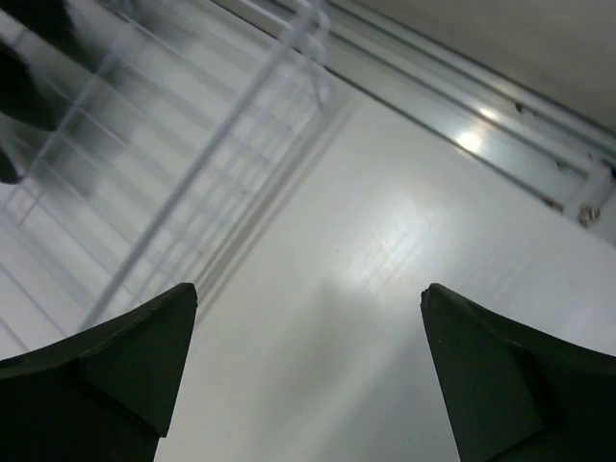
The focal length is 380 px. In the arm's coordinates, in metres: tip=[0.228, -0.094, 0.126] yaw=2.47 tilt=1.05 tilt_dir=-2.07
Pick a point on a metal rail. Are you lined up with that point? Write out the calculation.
Metal rail: at (500, 125)
Going straight down, the gripper lands at: (361, 295)
Error right in the picture ~ 0.105 m
Error up in the picture ~ 0.122 m
Picture right, in the arm's axes = (cos(yaw), sin(yaw)) = (cos(2.47), sin(2.47)) = (-0.783, 0.622)
Picture up, in the arm's axes = (-sin(yaw), cos(yaw)) = (-0.622, -0.783)
Move = error right * picture right + error up * picture up = 0.105 * (-0.783, 0.622) + 0.122 * (-0.622, -0.783) = (-0.158, -0.030) m
Goal = tip + move = (0.228, -0.094) + (-0.158, -0.030) = (0.070, -0.124) m
Length of the move = sqrt((-0.158)**2 + (-0.030)**2) = 0.161 m
Lined up (within 0.02 m)? 0.161 >= 0.02, so no
